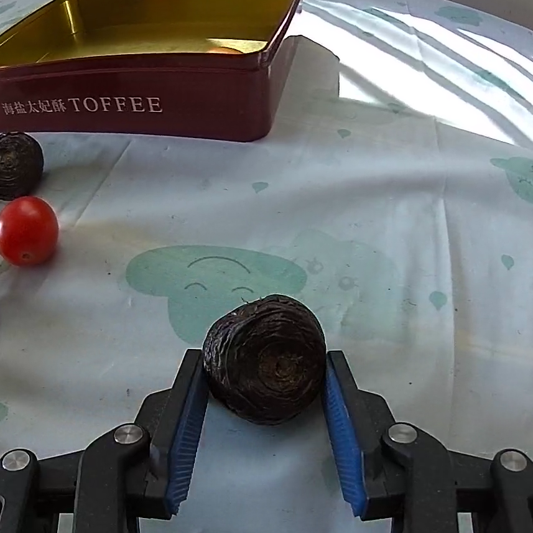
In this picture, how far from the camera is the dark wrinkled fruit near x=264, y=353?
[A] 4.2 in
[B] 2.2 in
A
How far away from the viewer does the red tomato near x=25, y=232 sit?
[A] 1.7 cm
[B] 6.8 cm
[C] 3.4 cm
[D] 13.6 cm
D
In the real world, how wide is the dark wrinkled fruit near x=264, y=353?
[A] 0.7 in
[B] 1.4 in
B
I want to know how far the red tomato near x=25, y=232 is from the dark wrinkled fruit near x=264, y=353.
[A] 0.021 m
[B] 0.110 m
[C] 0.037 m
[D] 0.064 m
B
